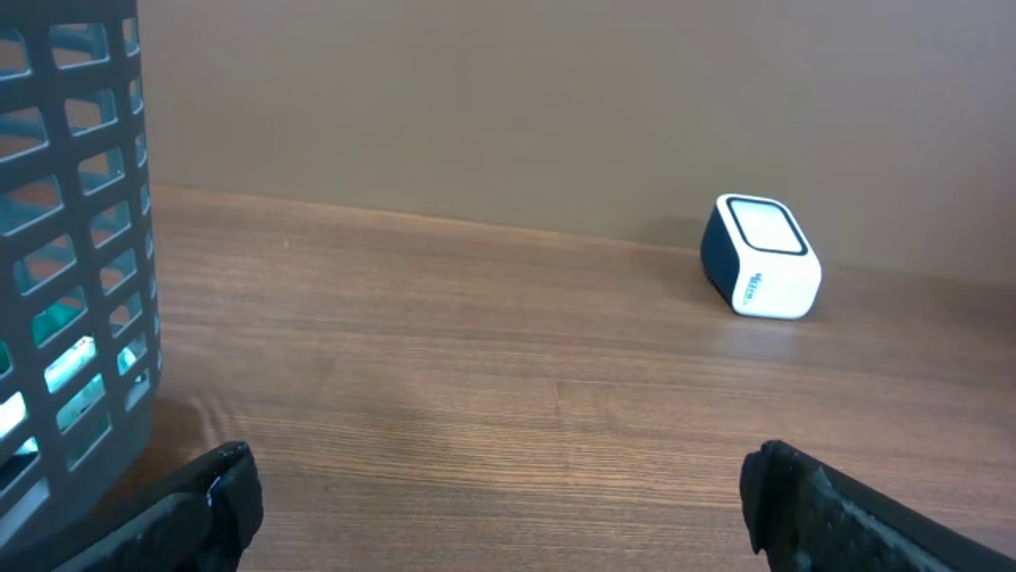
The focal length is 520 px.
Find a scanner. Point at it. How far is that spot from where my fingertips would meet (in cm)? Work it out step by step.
Where the fingertips would meet: at (503, 470), depth: about 9.5 cm
Scanner: at (761, 256), depth: about 49.9 cm
Forward = object depth - fingertip depth = 49.9 - 9.5 = 40.4 cm
Right of the fingertips: about 24.6 cm
Down from the fingertips: about -6.4 cm
Straight-line distance = sqrt(forward^2 + right^2 + down^2) = sqrt(40.4^2 + 24.6^2 + (-6.4)^2) = 47.7 cm
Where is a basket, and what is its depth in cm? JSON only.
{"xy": [72, 270], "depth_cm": 20.7}
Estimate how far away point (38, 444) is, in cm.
20.7
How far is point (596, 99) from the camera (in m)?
0.558
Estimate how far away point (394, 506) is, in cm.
27.9
